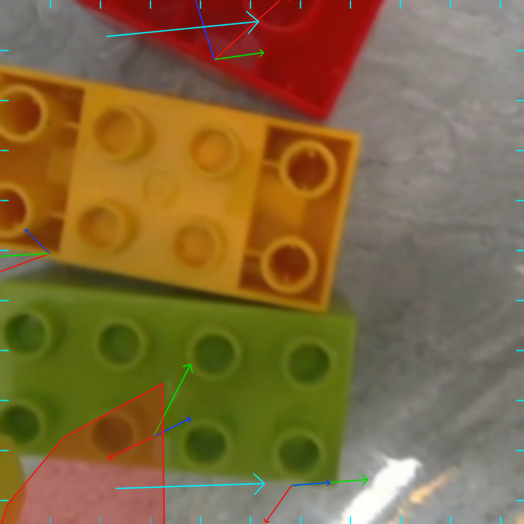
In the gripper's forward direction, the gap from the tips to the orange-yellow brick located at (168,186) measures 3 centimetres.
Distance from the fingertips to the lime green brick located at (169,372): 3 centimetres.
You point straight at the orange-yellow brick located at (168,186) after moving 2 centimetres left and 4 centimetres up.
